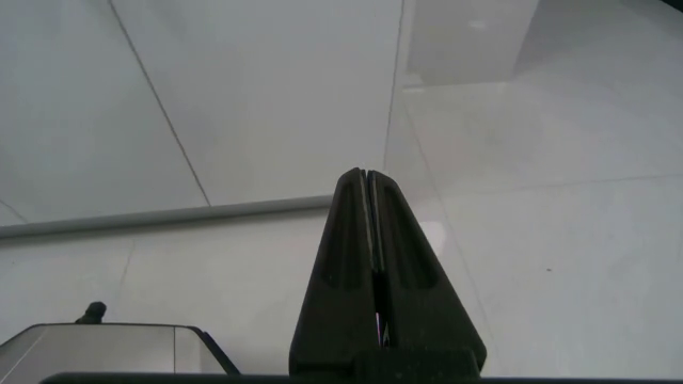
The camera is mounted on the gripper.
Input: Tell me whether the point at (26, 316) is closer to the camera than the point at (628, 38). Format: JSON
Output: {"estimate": true}
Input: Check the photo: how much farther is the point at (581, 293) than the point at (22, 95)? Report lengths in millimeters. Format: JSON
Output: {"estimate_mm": 241}
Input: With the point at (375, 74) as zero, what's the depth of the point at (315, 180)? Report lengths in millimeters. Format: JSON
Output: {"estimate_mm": 174}
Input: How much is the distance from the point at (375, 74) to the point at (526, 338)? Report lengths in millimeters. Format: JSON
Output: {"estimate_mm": 600}
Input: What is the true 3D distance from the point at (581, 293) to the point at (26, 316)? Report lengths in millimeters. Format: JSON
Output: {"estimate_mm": 1193}
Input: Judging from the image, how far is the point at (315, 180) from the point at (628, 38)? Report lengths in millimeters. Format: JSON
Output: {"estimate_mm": 1615}
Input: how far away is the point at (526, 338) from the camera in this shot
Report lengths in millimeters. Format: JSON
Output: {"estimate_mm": 707}
